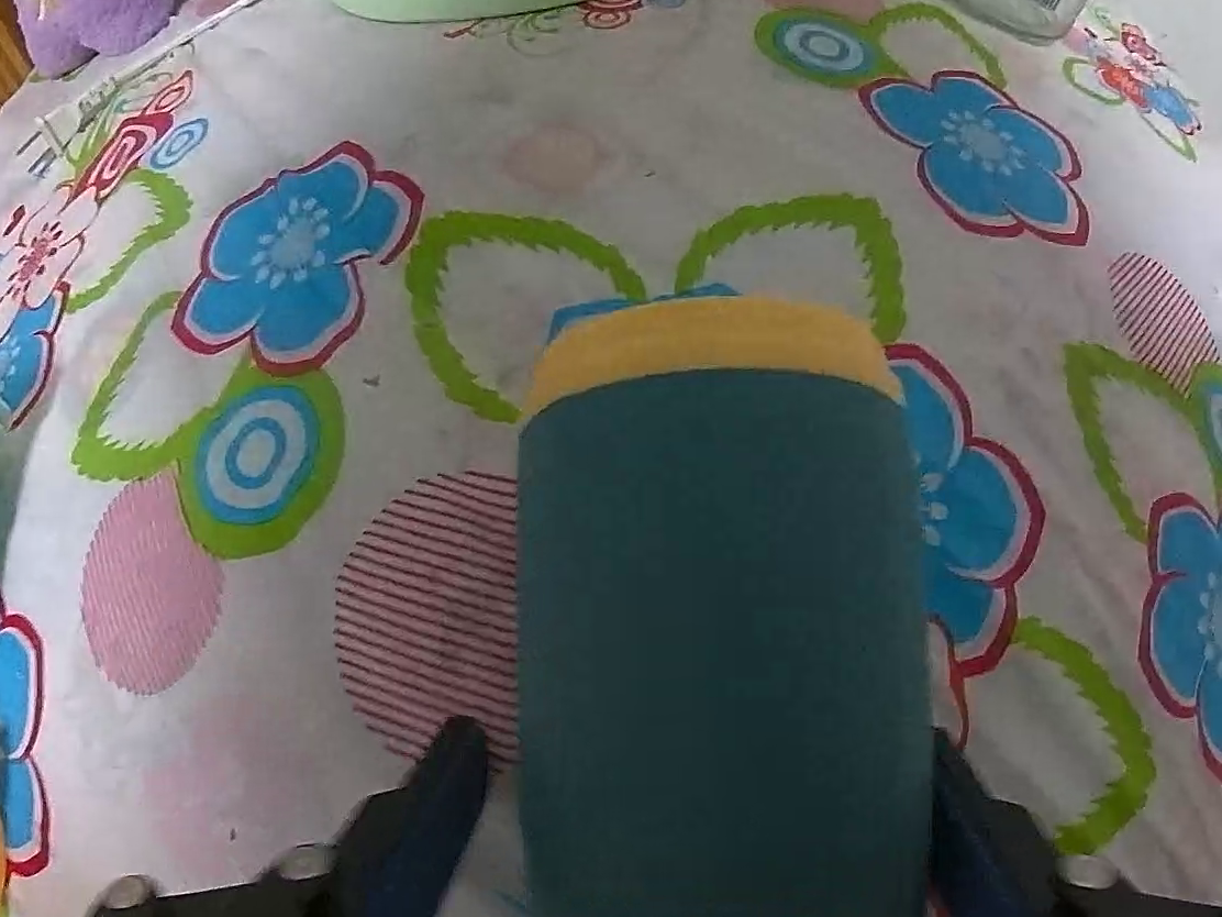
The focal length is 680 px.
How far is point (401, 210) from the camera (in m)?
0.159
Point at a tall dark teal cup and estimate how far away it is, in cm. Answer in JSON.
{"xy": [723, 653], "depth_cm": 8.5}
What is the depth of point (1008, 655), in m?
0.141
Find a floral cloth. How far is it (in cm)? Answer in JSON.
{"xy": [258, 320], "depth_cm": 14.8}
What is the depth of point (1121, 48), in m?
0.232
